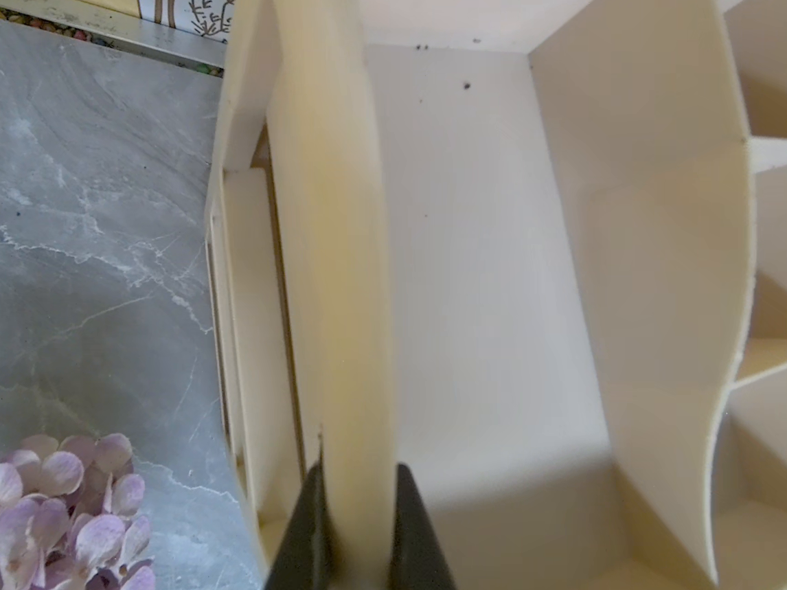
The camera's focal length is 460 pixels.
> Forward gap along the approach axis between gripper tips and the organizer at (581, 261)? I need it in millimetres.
85 mm forward.
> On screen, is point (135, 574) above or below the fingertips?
In the 2D image, point (135, 574) is below the fingertips.
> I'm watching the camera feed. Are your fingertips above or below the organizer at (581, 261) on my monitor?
In the camera image, the fingertips are below the organizer at (581, 261).
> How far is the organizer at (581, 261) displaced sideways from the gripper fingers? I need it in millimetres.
About 85 mm right, I think.
